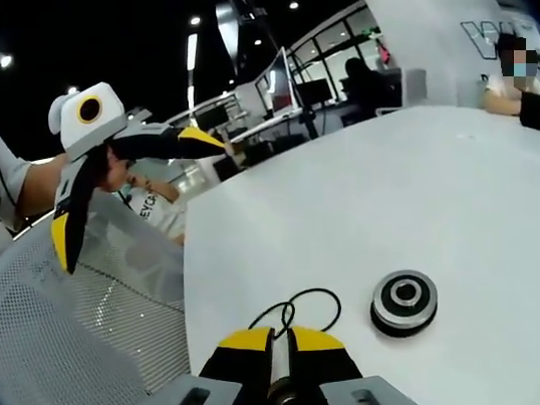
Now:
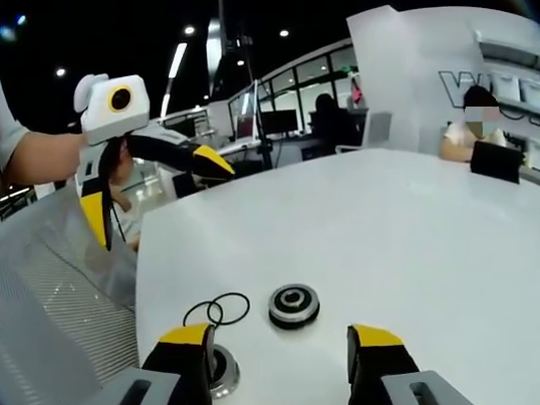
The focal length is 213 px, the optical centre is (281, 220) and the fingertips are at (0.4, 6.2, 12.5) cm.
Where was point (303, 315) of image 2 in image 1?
[420, 318]
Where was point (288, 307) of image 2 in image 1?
[401, 306]
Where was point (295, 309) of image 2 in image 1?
[410, 309]
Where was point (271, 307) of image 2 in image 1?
[376, 306]
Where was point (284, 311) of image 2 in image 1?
[395, 312]
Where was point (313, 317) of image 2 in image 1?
[430, 319]
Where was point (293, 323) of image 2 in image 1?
[407, 329]
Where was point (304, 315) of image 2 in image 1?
[422, 317]
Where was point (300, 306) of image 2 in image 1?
[417, 304]
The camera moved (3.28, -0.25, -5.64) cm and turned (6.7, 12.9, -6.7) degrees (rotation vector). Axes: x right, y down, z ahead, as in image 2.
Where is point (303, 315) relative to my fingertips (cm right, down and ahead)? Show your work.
Same point in image 1: (420, 318)
Lens distortion: too large to triangulate
Depth by eye ≈ 15.4 cm
Right of the camera ≈ 1.8 cm
Down from the camera ≈ 7.5 cm
Offset = (right, down, depth) - fingertips = (1.8, 7.5, 15.4) - (0.4, 6.2, 12.5) = (1.4, 1.3, 2.9) cm
Between the fingers? no
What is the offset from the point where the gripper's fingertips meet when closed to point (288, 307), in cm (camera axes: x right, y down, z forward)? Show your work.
Same point in image 1: (401, 306)
Lens distortion: too large to triangulate
Depth by eye ≈ 16.0 cm
Right of the camera ≈ 0.6 cm
Down from the camera ≈ 6.9 cm
Offset = (right, down, depth) - fingertips = (0.6, 6.9, 16.0) - (0.4, 6.2, 12.5) = (0.2, 0.7, 3.5) cm
Between the fingers? no
